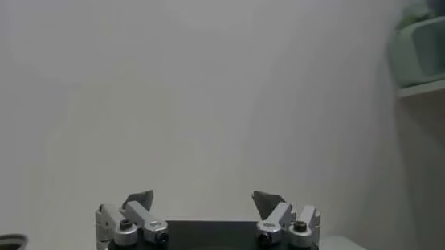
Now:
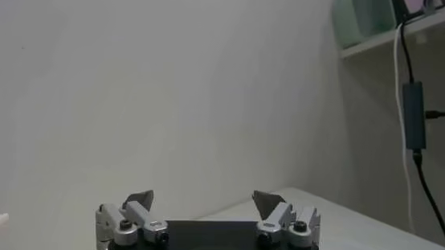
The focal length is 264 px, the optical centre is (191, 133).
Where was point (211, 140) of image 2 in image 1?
[253, 180]
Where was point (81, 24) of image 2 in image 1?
[131, 64]
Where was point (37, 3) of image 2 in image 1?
[93, 45]
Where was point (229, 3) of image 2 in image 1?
[276, 42]
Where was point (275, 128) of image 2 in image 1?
[323, 170]
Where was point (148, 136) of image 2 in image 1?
[189, 174]
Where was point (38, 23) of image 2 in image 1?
[92, 64]
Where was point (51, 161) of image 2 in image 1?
[96, 194]
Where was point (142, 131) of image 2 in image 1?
[184, 169]
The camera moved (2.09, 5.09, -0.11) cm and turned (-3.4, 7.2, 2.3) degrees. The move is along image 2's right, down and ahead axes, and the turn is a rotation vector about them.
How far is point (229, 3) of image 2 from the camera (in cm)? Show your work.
Match in image 1: (276, 42)
Lens distortion: small
Without the rotation = (276, 42) rotated by (3.4, -7.2, -2.3) degrees = (238, 25)
Disparity in y = 25 − 3 = 22 px
Pixels from centre = 25 − 133 = -108 px
Depth = (focal length × move down − pixels from centre × move ahead) ÷ disparity = (264 × 5.09 − (-108) × (-0.11)) ÷ 22 = (1343.76 − 11.88) ÷ 22 = 1331.88 ÷ 22 = 60.5 cm
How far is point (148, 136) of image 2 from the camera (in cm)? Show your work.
Match in image 1: (189, 174)
Lens distortion: small
Without the rotation = (189, 174) rotated by (3.4, -7.2, -2.3) degrees = (157, 159)
Disparity in y = 159 − 136 = 23 px
Pixels from centre = 159 − 133 = 26 px
Depth = (focal length × move down − pixels from centre × move ahead) ÷ disparity = (264 × 5.09 − 26 × (-0.11)) ÷ 23 = (1343.76 − (-2.86)) ÷ 23 = 1346.62 ÷ 23 = 58.5 cm
